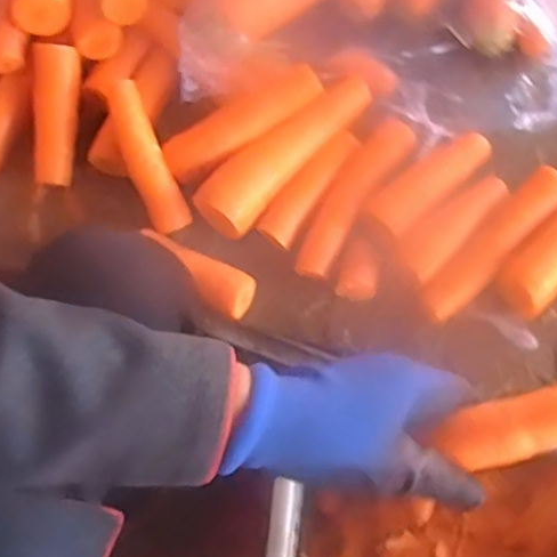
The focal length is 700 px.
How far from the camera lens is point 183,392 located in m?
0.333

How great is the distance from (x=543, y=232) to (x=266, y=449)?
0.331 m

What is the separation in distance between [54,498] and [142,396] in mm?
169

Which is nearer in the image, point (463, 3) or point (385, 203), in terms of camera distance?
point (385, 203)

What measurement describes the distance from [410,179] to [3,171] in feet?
1.227

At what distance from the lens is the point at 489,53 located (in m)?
0.657

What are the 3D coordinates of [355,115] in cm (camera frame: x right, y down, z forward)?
(7.0, -14.7, 62.7)

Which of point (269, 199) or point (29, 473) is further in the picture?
point (269, 199)

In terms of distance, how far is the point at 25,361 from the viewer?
0.328 metres

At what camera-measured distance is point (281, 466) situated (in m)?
0.347

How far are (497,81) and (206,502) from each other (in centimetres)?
55.8

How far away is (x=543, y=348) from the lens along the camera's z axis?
0.554m

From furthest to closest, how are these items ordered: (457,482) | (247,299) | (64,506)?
(247,299)
(64,506)
(457,482)

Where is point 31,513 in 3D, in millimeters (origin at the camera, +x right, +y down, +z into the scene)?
(-152, 145, 443)

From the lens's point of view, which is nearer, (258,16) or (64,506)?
(64,506)

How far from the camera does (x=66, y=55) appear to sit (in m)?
0.623

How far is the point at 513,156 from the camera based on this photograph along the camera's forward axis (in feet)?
2.076

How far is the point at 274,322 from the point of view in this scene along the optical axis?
60.2 centimetres

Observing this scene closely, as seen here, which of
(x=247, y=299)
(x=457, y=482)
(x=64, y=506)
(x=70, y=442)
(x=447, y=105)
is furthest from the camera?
(x=447, y=105)

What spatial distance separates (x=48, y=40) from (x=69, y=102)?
5.9cm

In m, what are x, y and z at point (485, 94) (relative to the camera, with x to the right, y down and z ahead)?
(0.198, -0.176, 0.659)

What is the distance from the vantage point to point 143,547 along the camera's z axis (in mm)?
787

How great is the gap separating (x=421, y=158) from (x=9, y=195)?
37.6 centimetres
